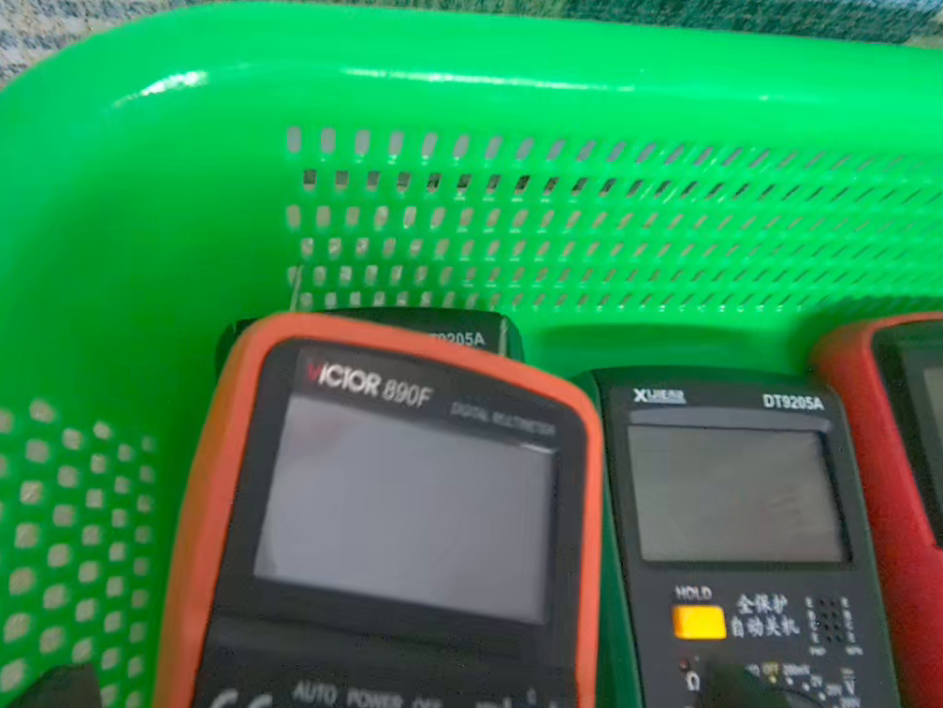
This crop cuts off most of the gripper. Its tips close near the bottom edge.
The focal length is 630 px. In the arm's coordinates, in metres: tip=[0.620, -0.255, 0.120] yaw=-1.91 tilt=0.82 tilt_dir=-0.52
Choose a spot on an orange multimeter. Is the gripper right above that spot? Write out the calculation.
Orange multimeter: pixel (387, 553)
Going straight down, the gripper lands at: (400, 691)
Offset right in the picture ~ -0.003 m
Offset up in the picture ~ 0.019 m
Picture right, in the arm's axes = (cos(yaw), sin(yaw)) = (cos(-1.91), sin(-1.91)) = (-0.333, -0.943)
Picture up, in the arm's axes = (-sin(yaw), cos(yaw)) = (0.943, -0.333)
Move = offset right * picture right + offset up * picture up = -0.003 * (-0.333, -0.943) + 0.019 * (0.943, -0.333) = (0.019, -0.003) m
Target = tip + move = (0.620, -0.255) + (0.019, -0.003) = (0.639, -0.258) m
Length of the move = sqrt(0.019**2 + (-0.003)**2) = 0.019 m
Lined up (within 0.02 m)? 0.019 < 0.02, so yes
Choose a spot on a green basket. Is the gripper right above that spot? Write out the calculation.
Green basket: pixel (406, 68)
Going straight down, the gripper lands at: (400, 691)
Offset right in the picture ~ -0.002 m
Offset up in the picture ~ 0.101 m
Picture right, in the arm's axes = (cos(yaw), sin(yaw)) = (cos(-1.91), sin(-1.91)) = (-0.333, -0.943)
Picture up, in the arm's axes = (-sin(yaw), cos(yaw)) = (0.943, -0.333)
Move = offset right * picture right + offset up * picture up = -0.002 * (-0.333, -0.943) + 0.101 * (0.943, -0.333) = (0.096, -0.032) m
Target = tip + move = (0.620, -0.255) + (0.096, -0.032) = (0.716, -0.287) m
Length of the move = sqrt(0.096**2 + (-0.032)**2) = 0.101 m
Lined up (within 0.02 m)? 0.101 >= 0.02, so no
